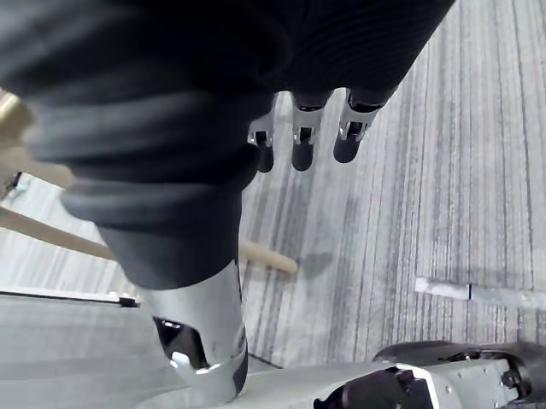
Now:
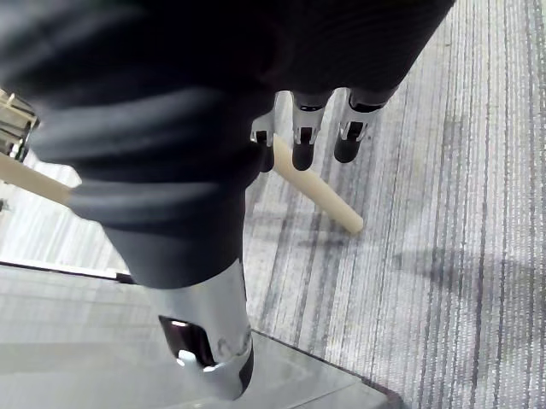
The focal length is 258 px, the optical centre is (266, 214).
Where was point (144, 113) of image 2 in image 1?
on the gripper
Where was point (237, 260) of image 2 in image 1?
on the gripper
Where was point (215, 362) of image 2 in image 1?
on the gripper
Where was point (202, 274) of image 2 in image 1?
on the gripper
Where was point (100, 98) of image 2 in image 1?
on the gripper
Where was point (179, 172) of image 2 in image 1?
on the gripper
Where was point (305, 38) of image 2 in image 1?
on the gripper
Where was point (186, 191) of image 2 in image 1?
on the gripper
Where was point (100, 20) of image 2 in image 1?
on the gripper
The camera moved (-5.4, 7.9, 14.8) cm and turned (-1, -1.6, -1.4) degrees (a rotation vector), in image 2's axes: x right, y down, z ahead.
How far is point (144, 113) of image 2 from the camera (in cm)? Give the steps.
Same point in image 1: it moves with the camera, so can't triangulate
Estimated depth ≈ 4.0 cm
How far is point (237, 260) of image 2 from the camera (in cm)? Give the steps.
Same point in image 1: it moves with the camera, so can't triangulate
Estimated depth ≈ 6.1 cm
